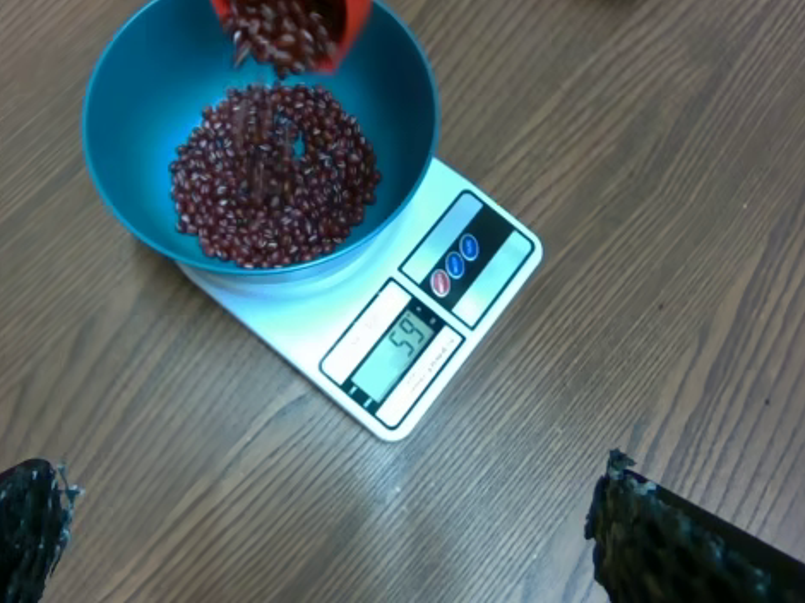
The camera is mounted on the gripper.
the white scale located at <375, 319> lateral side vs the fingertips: Right.
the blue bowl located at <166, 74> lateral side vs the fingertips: Left.
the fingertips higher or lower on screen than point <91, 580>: Higher.
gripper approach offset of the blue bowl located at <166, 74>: 0.25m.
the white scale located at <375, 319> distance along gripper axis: 0.20m.
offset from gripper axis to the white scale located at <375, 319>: 0.02m right, 0.08m down.
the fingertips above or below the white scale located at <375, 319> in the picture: Below.
